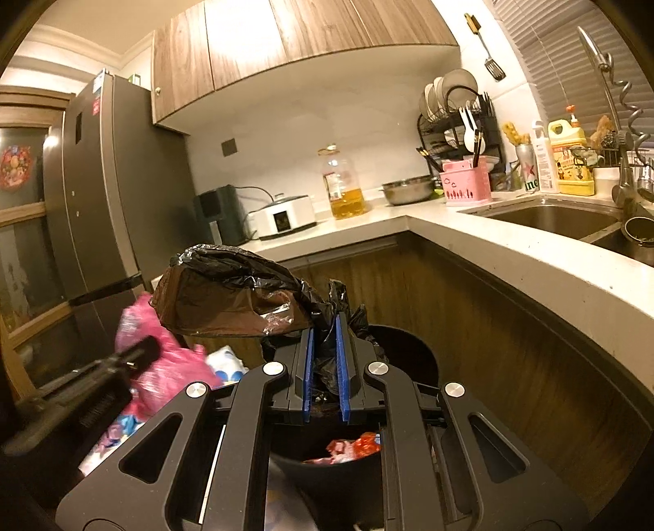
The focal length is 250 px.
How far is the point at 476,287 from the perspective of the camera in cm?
40.1

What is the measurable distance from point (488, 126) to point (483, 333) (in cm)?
88.0

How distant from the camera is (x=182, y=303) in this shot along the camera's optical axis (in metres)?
0.095

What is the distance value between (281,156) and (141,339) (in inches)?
50.02

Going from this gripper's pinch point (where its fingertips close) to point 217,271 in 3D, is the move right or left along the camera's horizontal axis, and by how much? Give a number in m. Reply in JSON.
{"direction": "left", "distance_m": 0.048}

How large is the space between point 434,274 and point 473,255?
32.3 centimetres

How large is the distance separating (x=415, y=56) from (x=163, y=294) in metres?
1.372

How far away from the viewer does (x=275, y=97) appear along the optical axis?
113.4cm

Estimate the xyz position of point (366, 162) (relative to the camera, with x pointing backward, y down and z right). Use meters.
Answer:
(-1.232, -0.514, 0.227)

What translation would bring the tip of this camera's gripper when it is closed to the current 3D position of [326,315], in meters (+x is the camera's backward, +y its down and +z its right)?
(0.015, -0.010, 0.000)

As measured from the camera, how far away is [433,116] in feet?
3.055

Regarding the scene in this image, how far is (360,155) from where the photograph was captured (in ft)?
4.018

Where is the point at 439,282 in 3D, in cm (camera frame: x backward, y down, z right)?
(-61.9, 6.3, 31.1)

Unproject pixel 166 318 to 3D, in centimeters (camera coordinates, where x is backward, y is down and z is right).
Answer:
(-9.1, 2.6, -6.9)

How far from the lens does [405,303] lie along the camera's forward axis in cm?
81.4

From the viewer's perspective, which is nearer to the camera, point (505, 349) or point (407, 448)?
point (407, 448)

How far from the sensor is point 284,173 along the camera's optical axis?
1.259m

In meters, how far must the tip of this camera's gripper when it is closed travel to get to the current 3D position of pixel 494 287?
0.344

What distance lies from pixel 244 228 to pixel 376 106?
96.6 cm

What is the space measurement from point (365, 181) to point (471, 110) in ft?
2.196

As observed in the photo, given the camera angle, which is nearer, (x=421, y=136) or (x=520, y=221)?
(x=520, y=221)

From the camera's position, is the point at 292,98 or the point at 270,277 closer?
the point at 270,277

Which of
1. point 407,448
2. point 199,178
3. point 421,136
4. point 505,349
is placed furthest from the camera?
point 199,178

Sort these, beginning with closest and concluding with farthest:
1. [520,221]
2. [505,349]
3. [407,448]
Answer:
[407,448] → [505,349] → [520,221]

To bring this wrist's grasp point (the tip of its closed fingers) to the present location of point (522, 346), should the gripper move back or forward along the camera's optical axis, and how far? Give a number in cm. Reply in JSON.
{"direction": "forward", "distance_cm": 12.4}

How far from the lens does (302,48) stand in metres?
0.772

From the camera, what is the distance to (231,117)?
119.2cm
